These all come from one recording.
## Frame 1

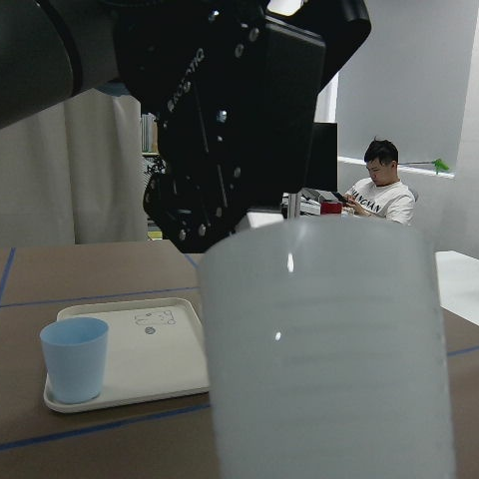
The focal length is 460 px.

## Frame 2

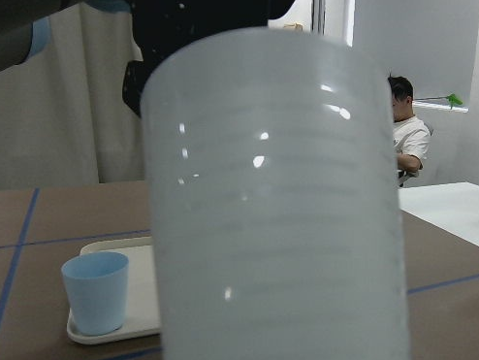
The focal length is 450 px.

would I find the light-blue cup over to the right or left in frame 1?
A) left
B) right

A

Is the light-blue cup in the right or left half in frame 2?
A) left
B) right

A

